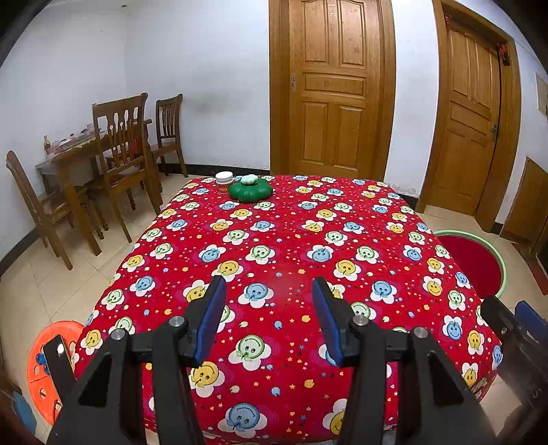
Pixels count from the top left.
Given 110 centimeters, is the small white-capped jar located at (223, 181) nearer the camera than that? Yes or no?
Yes
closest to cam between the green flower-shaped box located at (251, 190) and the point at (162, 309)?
The point at (162, 309)
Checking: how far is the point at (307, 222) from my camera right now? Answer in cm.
37 centimeters
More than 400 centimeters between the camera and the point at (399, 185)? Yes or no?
No
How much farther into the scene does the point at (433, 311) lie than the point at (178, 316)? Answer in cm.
12 centimeters
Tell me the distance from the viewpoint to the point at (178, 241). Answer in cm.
33 centimeters
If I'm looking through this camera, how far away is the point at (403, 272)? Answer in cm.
25 centimeters
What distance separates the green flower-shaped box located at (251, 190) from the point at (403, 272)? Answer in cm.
33 centimeters
